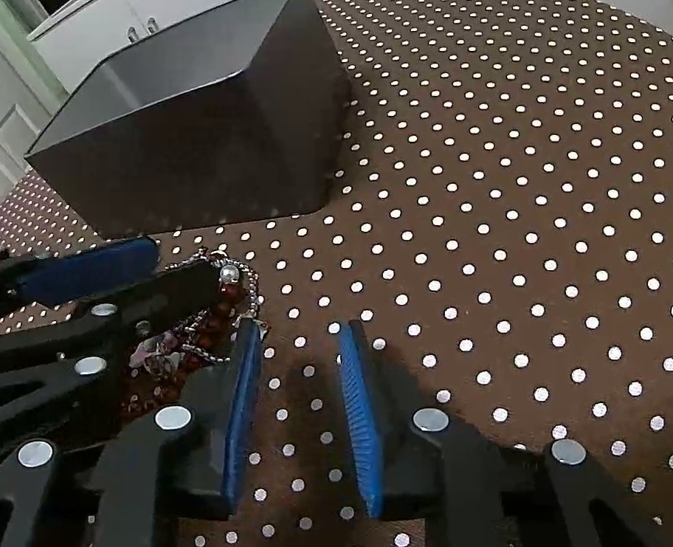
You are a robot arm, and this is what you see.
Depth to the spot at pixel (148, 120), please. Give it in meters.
0.152 m
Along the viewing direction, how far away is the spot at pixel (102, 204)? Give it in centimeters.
20.3 cm
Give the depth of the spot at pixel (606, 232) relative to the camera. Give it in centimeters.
12.9 cm
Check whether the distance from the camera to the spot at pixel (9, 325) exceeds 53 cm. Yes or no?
no
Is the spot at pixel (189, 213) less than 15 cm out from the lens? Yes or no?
no
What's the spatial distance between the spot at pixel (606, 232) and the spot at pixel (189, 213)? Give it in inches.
6.6 in
